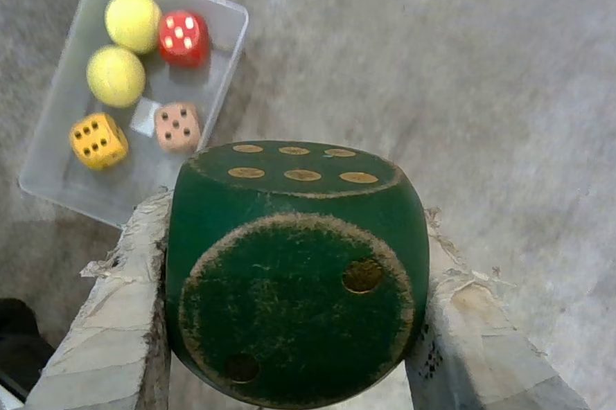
With columns numbered from the left edge, is the column shift that would bring the tennis ball near (114, 71) to the centre positive or negative? -> positive
Relative to the yellow die near (99, 143), is steering to the right a move away from or toward it? -> away from
If the camera pans left, does the yellow die near (99, 143) leave the frame earlier or later than whatever is at the centre right now? -> later
To retreat from the tennis ball near (114, 71), should a gripper at the image's centre head right or left in the picture? -> right
